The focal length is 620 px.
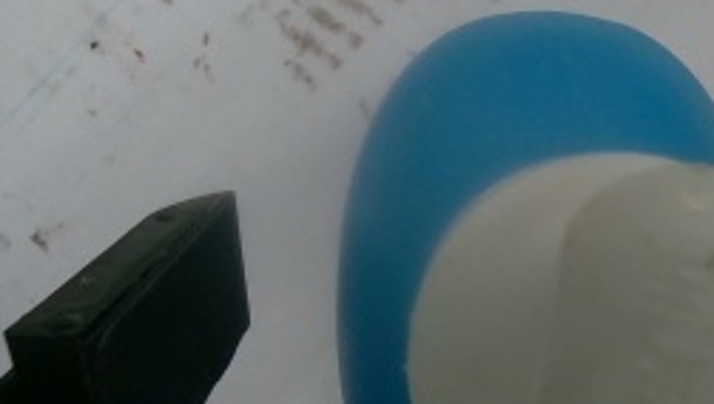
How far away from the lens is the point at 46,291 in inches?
9.97

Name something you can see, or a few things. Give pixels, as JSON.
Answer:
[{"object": "white cap", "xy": [615, 337]}]

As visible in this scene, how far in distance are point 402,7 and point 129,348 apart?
186 mm

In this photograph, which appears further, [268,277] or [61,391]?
[268,277]

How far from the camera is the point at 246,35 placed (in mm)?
237

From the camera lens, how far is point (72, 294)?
7.4 centimetres

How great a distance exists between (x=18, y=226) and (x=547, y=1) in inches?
8.55

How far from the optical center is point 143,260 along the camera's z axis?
80 millimetres

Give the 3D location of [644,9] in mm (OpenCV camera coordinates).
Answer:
(109, -73, 219)

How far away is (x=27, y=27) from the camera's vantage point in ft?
0.81

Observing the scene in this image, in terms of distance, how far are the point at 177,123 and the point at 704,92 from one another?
199 millimetres

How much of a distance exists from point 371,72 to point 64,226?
0.13m

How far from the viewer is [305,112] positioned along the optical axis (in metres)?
0.24

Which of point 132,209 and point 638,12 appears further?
point 132,209

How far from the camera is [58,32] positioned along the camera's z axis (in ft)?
0.81

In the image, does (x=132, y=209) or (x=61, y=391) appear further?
(x=132, y=209)

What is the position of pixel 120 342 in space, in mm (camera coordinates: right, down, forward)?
(-24, 15, 70)

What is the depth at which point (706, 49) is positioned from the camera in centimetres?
21.7
